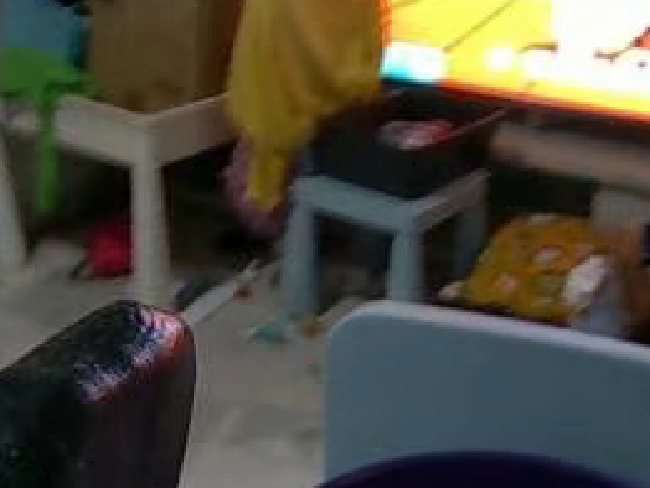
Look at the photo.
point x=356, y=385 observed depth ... 64.7 centimetres.
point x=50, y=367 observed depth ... 8.3 centimetres.
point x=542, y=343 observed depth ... 59.2 centimetres.
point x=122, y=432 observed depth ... 8.3 centimetres.
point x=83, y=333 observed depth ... 9.3 centimetres.
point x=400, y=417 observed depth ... 63.9 centimetres.
